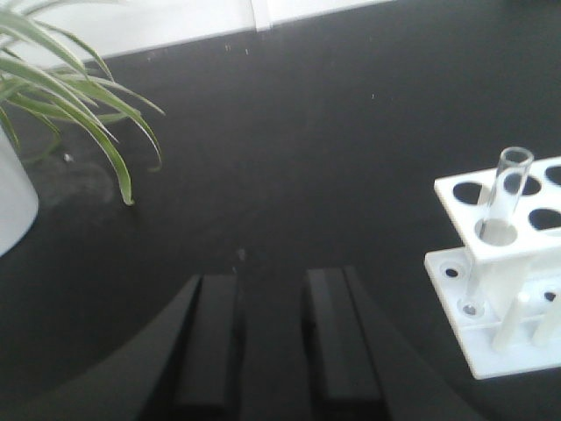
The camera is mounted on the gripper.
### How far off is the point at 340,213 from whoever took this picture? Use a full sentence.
The distance between the lens and the point at 340,213 is 0.418 m.

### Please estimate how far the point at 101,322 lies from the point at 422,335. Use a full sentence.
The Euclidean distance from the point at 101,322 to the point at 422,335 measures 0.260 m.

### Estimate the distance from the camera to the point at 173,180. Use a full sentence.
Measured from the camera, the point at 173,180 is 0.489 m away.

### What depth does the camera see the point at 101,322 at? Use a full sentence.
The distance between the lens and the point at 101,322 is 0.370 m.

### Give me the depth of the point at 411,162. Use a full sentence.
From the lens, the point at 411,162 is about 0.453 m away.

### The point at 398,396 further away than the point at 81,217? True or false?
false

